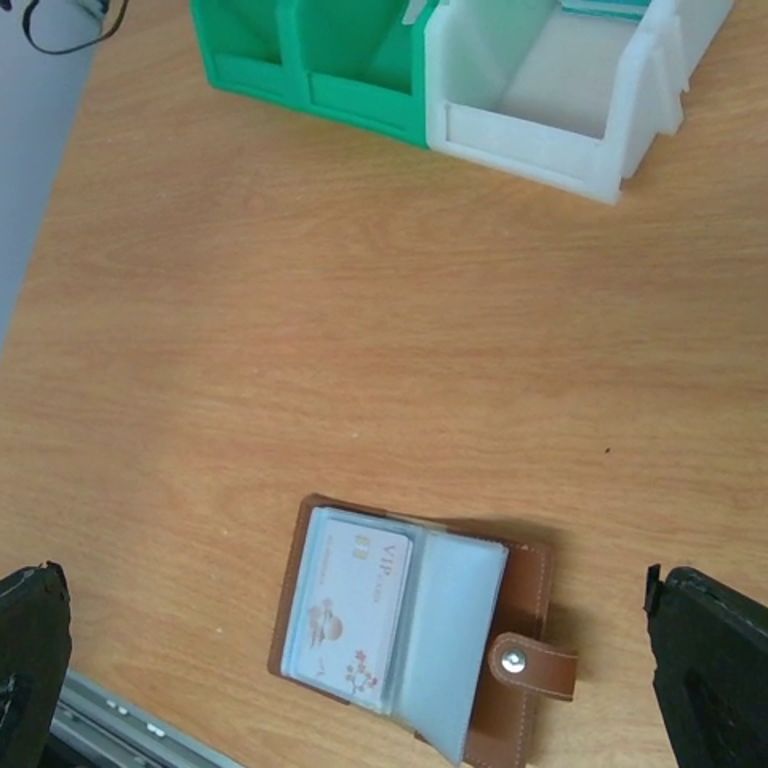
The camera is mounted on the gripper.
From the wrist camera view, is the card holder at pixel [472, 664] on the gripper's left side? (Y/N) N
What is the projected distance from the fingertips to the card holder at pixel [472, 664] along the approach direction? 12.0cm
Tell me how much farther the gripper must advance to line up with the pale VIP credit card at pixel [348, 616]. 17.9cm
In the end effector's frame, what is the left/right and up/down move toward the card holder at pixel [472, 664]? right: 5.1cm, down: 15.8cm
